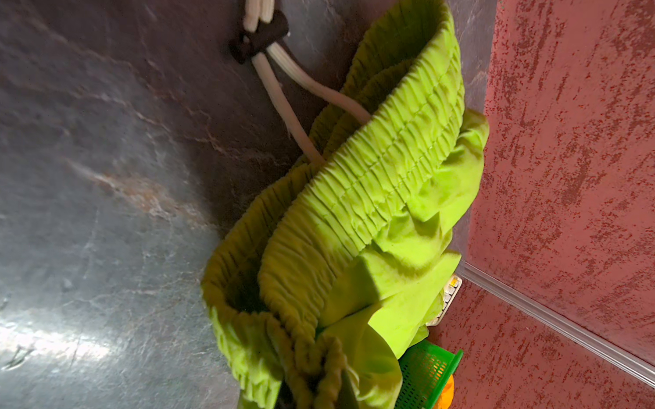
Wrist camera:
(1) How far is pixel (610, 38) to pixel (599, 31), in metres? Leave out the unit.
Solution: 0.011
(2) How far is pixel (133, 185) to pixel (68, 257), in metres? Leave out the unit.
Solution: 0.031
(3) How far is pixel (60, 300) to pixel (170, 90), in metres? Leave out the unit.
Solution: 0.079
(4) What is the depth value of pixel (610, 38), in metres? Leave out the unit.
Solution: 0.281
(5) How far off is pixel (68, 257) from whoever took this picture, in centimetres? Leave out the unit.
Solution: 9.6
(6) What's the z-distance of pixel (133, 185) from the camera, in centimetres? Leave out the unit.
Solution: 10.2
